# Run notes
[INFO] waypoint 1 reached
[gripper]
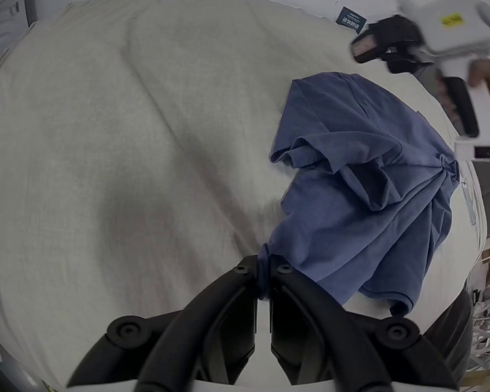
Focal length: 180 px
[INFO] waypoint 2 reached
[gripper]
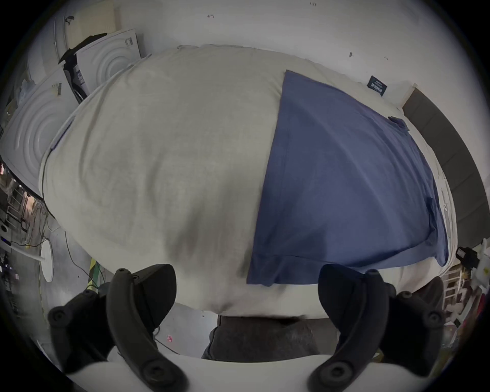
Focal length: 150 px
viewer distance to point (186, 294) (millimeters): 117
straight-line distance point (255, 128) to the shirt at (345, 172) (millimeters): 146
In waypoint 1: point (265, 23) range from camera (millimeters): 277
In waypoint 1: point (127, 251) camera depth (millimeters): 109
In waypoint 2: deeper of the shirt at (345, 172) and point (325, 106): point (325, 106)
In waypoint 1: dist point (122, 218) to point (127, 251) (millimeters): 24
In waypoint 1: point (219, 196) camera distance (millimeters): 137
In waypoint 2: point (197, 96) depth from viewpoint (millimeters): 220
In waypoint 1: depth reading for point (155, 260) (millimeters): 112
